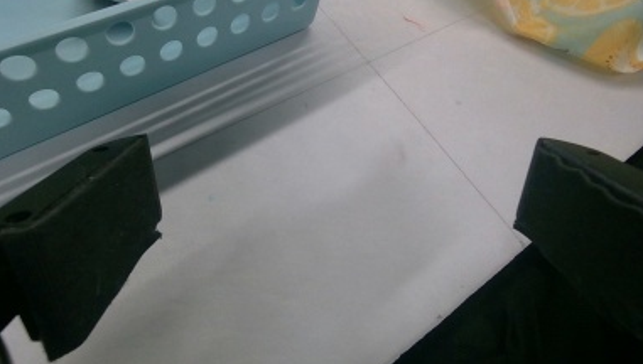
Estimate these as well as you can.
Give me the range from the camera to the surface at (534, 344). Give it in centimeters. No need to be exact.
About 13cm from the camera.

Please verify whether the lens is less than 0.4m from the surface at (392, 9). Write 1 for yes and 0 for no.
1

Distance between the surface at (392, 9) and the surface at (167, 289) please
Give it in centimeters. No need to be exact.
About 17cm, straight-line.

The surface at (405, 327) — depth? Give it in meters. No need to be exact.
That's 0.13m.

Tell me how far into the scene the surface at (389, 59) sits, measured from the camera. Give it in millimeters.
About 180mm.

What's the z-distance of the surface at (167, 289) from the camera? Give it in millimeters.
Depth: 118mm.

